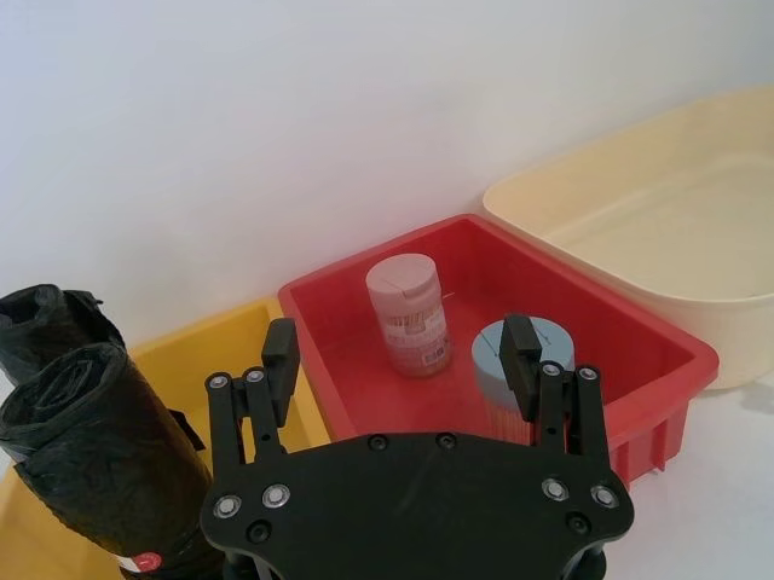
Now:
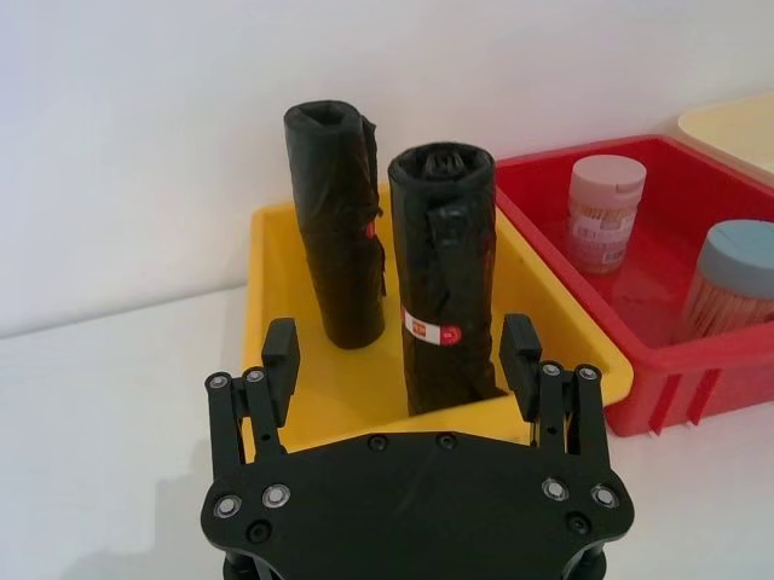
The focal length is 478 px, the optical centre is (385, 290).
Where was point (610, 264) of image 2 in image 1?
[433, 363]
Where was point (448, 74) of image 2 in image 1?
[224, 204]
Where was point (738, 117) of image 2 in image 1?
[547, 179]
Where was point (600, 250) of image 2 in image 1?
[416, 354]
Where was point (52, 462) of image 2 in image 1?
out of view
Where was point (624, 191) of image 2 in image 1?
[415, 294]
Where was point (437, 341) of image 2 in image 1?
[137, 570]
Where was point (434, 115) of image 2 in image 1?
[224, 246]
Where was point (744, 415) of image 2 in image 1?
hidden
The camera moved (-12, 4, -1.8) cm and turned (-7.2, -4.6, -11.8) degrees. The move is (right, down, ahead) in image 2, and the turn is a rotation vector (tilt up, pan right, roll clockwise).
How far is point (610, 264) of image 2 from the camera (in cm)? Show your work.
Same point in image 1: (433, 363)
Lens distortion: small
Corrected for the turn = (433, 363) rotated by (7.2, 4.6, 11.8) degrees = (461, 315)
Disparity in x = 461 - 610 = -149 px
Pixels from centre = 461 - 385 = 76 px
Depth = (focal length * move right - pixels from centre * move ahead) / disparity = (478 * (-12) - 76 * (-1.8)) / (-149) = (-5736 - (-136.8)) / (-149) = -5599.2 / (-149) = 37.6 cm
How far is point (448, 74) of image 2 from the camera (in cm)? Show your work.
Same point in image 1: (224, 204)
Lens distortion: small
Corrected for the turn = (224, 204) rotated by (7.2, 4.6, 11.8) degrees = (288, 115)
Disparity in x = 288 - 448 = -160 px
Pixels from centre = 288 - 385 = -97 px
Depth = (focal length * move right - pixels from centre * move ahead) / disparity = (478 * (-12) - (-97) * (-1.8)) / (-160) = (-5736 - 174.6) / (-160) = -5910.6 / (-160) = 36.9 cm
